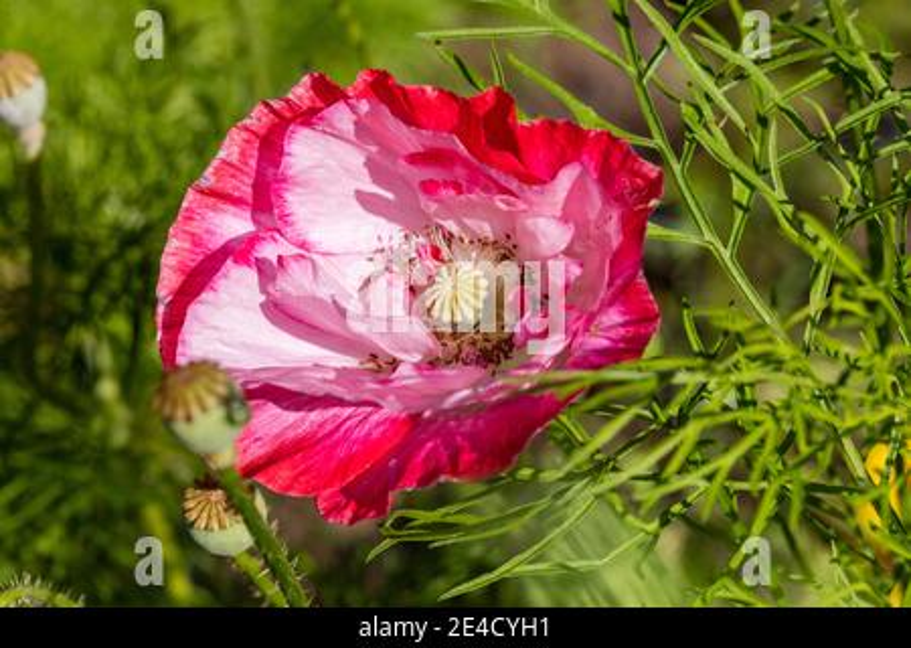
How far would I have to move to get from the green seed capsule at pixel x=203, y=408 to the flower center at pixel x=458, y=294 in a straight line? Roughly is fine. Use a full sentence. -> Going straight from the green seed capsule at pixel x=203, y=408 to the flower center at pixel x=458, y=294 covers 6cm.
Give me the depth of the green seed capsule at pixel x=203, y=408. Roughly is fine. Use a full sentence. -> The z-distance from the camera to the green seed capsule at pixel x=203, y=408 is 27cm.
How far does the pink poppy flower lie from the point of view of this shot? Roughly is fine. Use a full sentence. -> Looking through the camera, the pink poppy flower is about 33cm away.
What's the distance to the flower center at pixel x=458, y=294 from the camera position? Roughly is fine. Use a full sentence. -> The flower center at pixel x=458, y=294 lies at roughly 32cm from the camera.
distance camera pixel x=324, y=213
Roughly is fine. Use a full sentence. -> Along the camera's viewing axis, pixel x=324, y=213 is 32cm out.
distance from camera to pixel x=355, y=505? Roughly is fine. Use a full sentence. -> From where the picture was taken, pixel x=355, y=505 is about 30cm away.
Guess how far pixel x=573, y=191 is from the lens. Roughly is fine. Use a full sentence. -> Pixel x=573, y=191 has a depth from the camera of 30cm.
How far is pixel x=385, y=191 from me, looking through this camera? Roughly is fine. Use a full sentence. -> The depth of pixel x=385, y=191 is 32cm.
